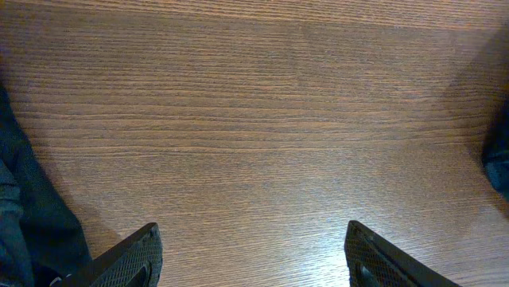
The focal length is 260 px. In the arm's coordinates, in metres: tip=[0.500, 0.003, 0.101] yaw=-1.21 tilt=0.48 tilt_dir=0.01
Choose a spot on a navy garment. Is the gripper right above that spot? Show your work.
Navy garment: at (44, 253)
Where the gripper would land: (229, 185)
Error right in the image: about -0.123 m
Error up in the image: about -0.041 m
Image right, in the arm's axes = (cos(yaw), sin(yaw)) = (cos(-1.21), sin(-1.21)) = (0.353, -0.936)
Image up, in the arm's axes = (-sin(yaw), cos(yaw)) = (0.936, 0.353)
Move = error right * image right + error up * image up = -0.123 * (0.353, -0.936) + (-0.041) * (0.936, 0.353) = (-0.082, 0.101) m
New position = tip + move = (0.500, 0.003) + (-0.082, 0.101) = (0.418, 0.104) m
Distance to move = sqrt((-0.082)^2 + 0.101^2) = 0.130 m
Lined up (within 0.02 m)? 0.130 >= 0.02, so no
